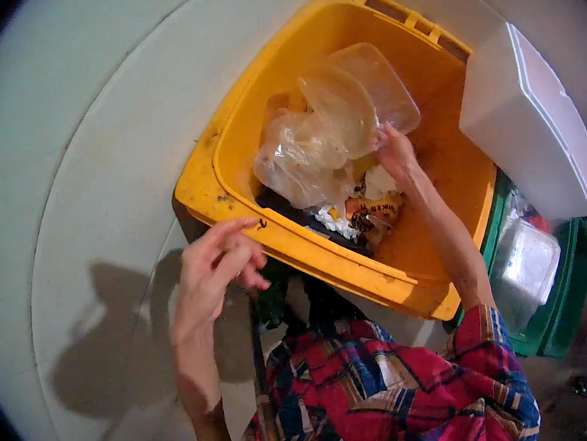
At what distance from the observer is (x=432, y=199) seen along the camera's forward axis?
1.130 ft

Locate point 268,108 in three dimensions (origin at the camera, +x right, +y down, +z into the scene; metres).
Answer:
(-0.063, -0.266, 0.511)

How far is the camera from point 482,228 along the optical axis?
1.206 feet

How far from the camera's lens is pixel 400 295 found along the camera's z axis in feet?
1.171

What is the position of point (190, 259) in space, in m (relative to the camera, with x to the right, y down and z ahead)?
(-0.105, 0.039, 0.218)

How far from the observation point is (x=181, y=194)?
1.176 feet

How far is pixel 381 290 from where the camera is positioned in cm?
35.6

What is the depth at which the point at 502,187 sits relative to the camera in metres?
0.376

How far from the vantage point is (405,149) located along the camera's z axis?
374mm

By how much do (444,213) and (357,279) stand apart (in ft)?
0.603

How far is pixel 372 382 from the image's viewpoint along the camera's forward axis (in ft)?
0.701

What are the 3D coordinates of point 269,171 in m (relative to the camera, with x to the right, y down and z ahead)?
(-0.064, -0.127, 0.601)

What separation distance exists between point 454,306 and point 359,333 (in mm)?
209

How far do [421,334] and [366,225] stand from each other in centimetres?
101.9

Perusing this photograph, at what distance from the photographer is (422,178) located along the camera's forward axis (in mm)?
360
